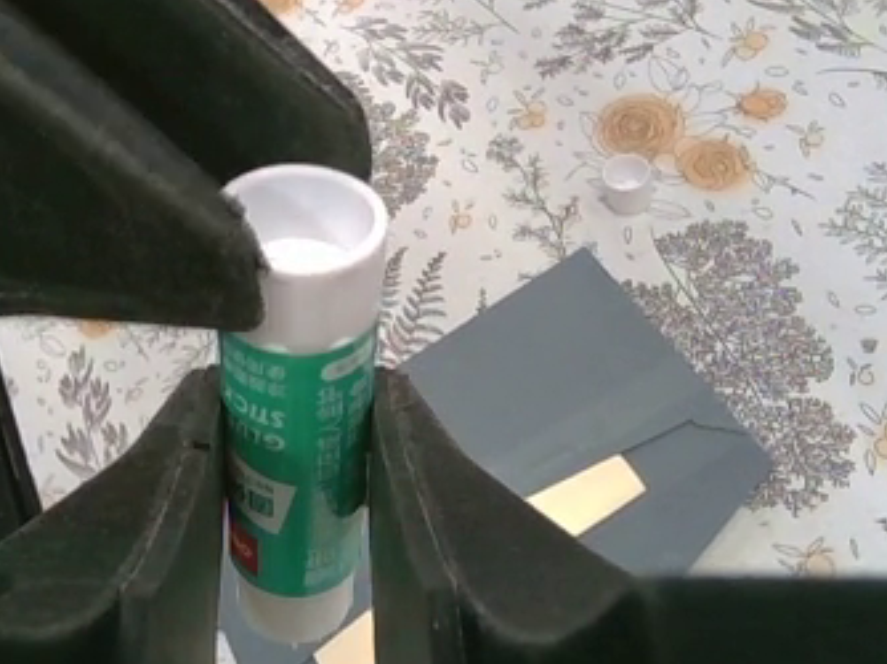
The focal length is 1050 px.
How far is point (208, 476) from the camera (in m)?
0.11
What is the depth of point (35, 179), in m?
0.11
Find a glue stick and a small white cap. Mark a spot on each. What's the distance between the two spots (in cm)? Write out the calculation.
Glue stick: pixel (301, 373), depth ≈ 12.0 cm
Small white cap: pixel (625, 179), depth ≈ 46.7 cm
Gap in the image plane ≈ 15.0 cm
Depth gap = 46.7 − 12.0 = 34.7 cm
Straight-line distance = √(gap in the image plane² + depth gap²) = √(15.0² + 34.7²) = 37.8 cm
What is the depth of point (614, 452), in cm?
41.5
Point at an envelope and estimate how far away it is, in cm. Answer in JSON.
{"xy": [561, 391], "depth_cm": 43.6}
